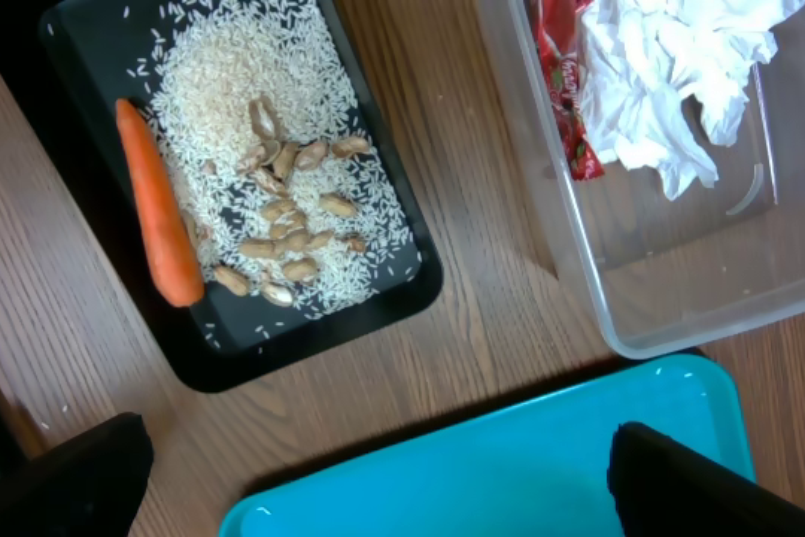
Left or right: which way does the rice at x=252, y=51 travel to reach the black tray at x=73, y=124 in this shot?
Left.
Is the carrot thinner than 10 mm across?
No.
To be centred horizontally in the shot, must the red wrapper move to the right or to the left?
Left.
